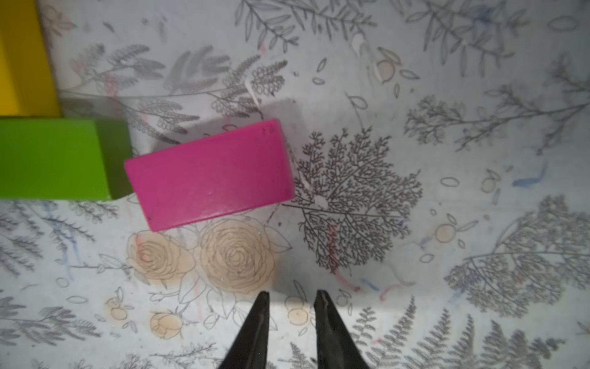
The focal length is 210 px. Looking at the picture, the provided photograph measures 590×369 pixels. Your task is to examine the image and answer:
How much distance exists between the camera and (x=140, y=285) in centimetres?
10.7

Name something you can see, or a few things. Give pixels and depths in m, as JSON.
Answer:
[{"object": "magenta block", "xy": [210, 174], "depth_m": 0.075}]

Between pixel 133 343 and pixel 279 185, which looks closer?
pixel 279 185

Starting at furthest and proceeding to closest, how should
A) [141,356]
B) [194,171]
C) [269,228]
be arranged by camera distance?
[141,356] > [269,228] > [194,171]

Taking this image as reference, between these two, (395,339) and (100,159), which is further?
(395,339)

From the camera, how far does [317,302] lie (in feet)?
0.308

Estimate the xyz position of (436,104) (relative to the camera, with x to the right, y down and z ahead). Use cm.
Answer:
(5.7, -3.0, 8.2)

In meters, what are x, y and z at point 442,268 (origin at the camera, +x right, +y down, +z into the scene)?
(0.072, 0.037, 0.099)

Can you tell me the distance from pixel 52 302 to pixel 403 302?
187mm

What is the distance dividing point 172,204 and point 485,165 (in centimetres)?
12.8

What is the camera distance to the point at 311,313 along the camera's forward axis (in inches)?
4.23

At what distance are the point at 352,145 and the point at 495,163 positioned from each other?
0.197 ft

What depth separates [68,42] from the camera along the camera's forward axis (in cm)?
8.2

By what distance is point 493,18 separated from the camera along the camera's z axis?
0.075 m

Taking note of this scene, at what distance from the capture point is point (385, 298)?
0.104 metres

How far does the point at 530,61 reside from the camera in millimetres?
77

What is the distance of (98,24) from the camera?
0.263ft

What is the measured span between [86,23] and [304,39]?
85 millimetres
